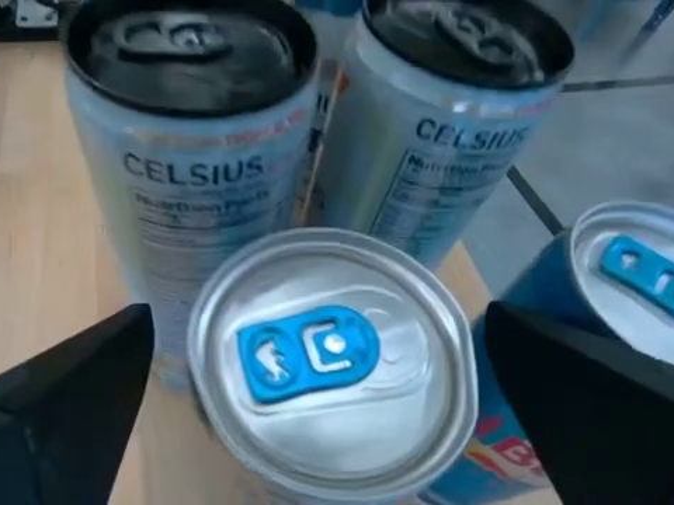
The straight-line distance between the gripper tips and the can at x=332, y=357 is 2.8cm.
